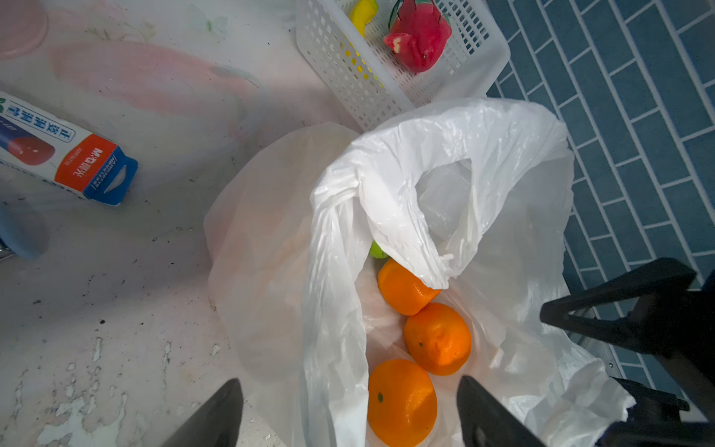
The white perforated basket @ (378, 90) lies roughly thirty centimetres from the fingertips.
